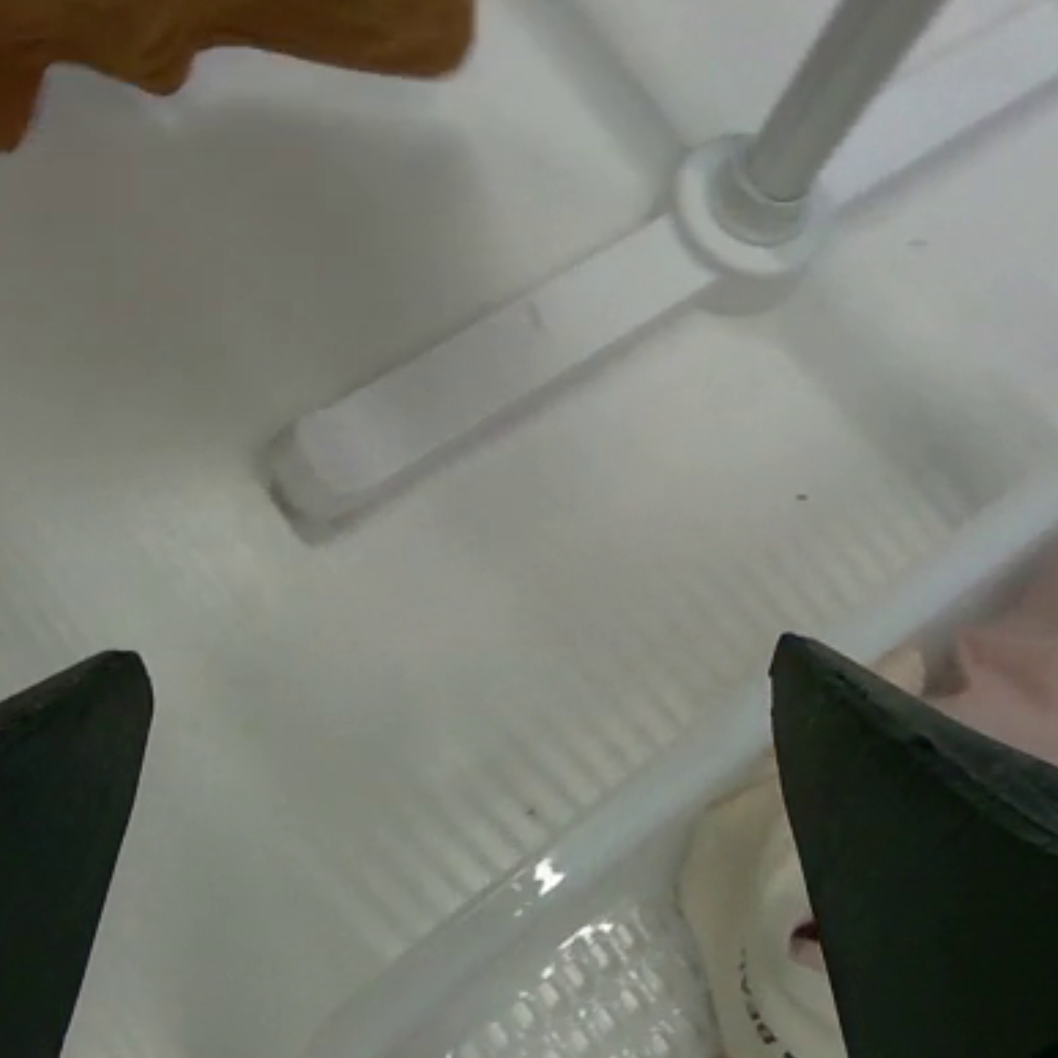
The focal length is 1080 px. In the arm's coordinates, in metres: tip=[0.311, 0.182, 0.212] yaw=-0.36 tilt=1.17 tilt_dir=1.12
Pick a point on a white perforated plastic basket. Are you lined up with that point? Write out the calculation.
White perforated plastic basket: at (531, 1045)
Going straight down, the gripper lands at: (357, 766)
Offset right in the image: about 0.052 m
Offset up in the image: about -0.080 m
Image right, in the arm's axes = (cos(yaw), sin(yaw)) = (cos(-0.36), sin(-0.36)) = (0.936, -0.352)
Image up, in the arm's axes = (-sin(yaw), cos(yaw)) = (0.352, 0.936)
Move = offset right * image right + offset up * image up = 0.052 * (0.936, -0.352) + (-0.080) * (0.352, 0.936) = (0.021, -0.093) m
Target = tip + move = (0.311, 0.182) + (0.021, -0.093) = (0.332, 0.089) m
Distance to move = sqrt(0.021^2 + (-0.093)^2) = 0.095 m
Lined up (within 0.02 m)? 0.095 >= 0.02, so no
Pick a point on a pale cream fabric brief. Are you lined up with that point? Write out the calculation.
Pale cream fabric brief: at (750, 930)
Going straight down, the gripper lands at: (357, 766)
Offset right in the image: about 0.096 m
Offset up in the image: about -0.046 m
Image right, in the arm's axes = (cos(yaw), sin(yaw)) = (cos(-0.36), sin(-0.36)) = (0.936, -0.352)
Image up, in the arm's axes = (-sin(yaw), cos(yaw)) = (0.352, 0.936)
Move = offset right * image right + offset up * image up = 0.096 * (0.936, -0.352) + (-0.046) * (0.352, 0.936) = (0.074, -0.077) m
Target = tip + move = (0.311, 0.182) + (0.074, -0.077) = (0.385, 0.105) m
Distance to move = sqrt(0.074^2 + (-0.077)^2) = 0.107 m
Lined up (within 0.02 m)? 0.107 >= 0.02, so no
